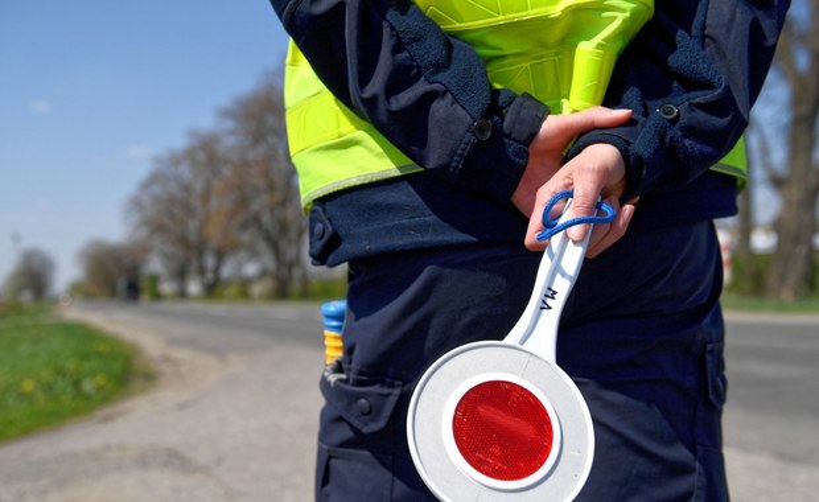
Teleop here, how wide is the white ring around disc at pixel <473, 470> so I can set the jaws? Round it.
10 cm.

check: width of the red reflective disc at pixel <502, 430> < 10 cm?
Yep.

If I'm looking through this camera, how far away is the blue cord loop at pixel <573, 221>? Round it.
94 cm.

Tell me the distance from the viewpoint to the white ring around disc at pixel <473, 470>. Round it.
94 cm.

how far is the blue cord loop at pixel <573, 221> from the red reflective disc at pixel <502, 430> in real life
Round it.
17 cm.

